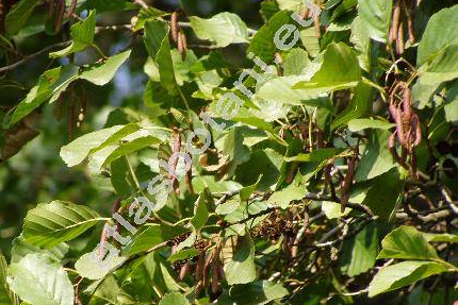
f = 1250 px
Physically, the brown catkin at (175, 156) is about 5.0 cm in length.
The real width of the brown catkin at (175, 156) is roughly 0.6 cm.
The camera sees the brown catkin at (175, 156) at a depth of 97.9 cm.
